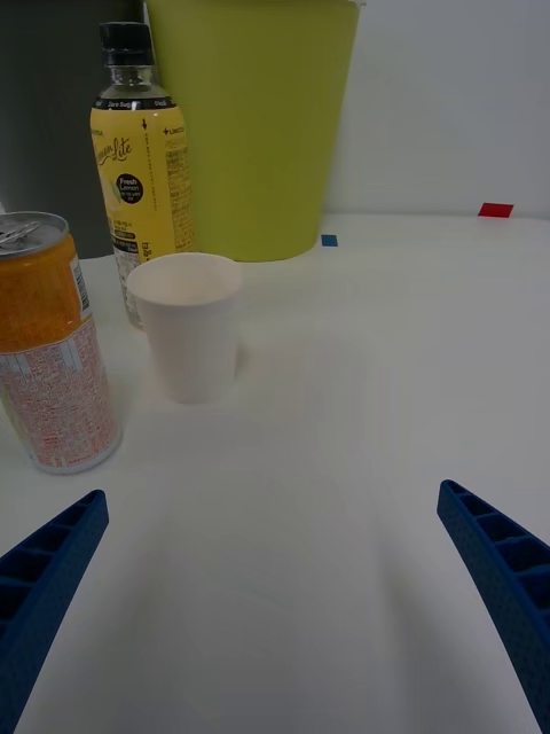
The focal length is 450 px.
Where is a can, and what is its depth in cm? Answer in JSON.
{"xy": [52, 357], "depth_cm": 20.5}
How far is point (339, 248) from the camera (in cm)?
52.5
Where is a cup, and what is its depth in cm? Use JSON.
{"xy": [189, 328], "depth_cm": 25.5}
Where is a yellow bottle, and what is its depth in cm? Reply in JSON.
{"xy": [142, 172], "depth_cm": 29.7}
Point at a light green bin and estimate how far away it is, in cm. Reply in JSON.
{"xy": [251, 139], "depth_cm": 41.2}
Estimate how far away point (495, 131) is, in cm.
56.5
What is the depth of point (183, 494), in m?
0.244
